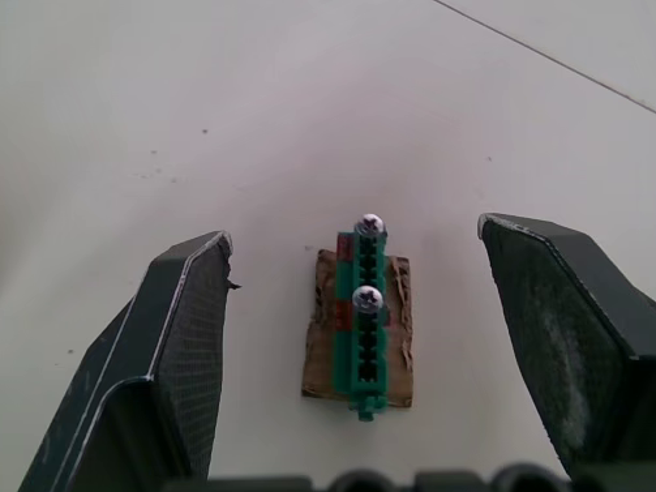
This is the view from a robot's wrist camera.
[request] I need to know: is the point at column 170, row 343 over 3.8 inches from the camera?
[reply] No
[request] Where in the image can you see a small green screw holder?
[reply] column 363, row 321
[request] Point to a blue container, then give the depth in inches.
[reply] Not in view
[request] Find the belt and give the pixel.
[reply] Not in frame
